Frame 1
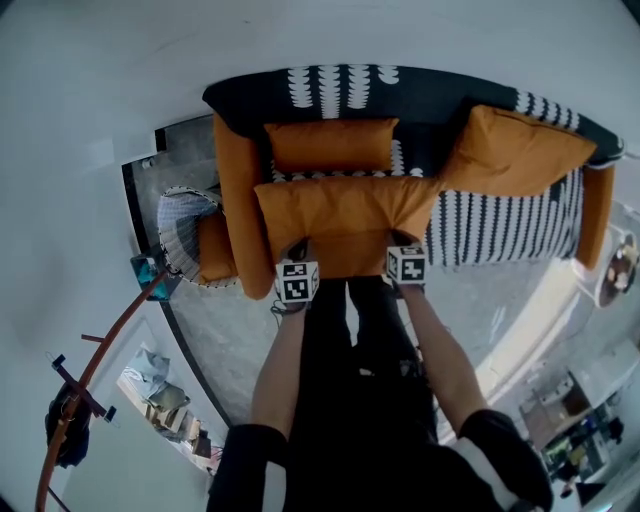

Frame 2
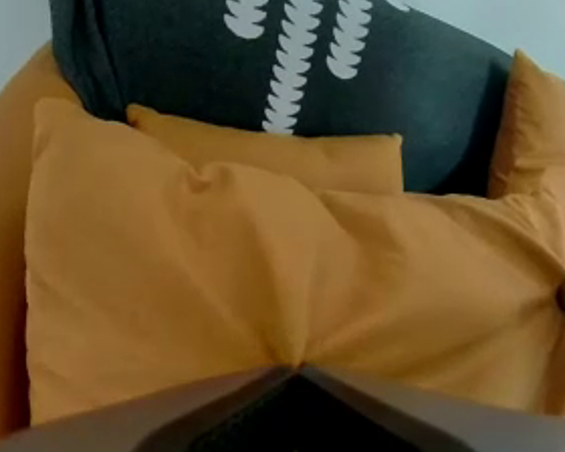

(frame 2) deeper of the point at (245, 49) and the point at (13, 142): the point at (245, 49)
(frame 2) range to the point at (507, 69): 0.40 m
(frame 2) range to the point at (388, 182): 0.37 m
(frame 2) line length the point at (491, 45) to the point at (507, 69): 0.05 m
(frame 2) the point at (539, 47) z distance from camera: 0.41 m
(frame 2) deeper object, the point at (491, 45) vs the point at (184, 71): the point at (491, 45)
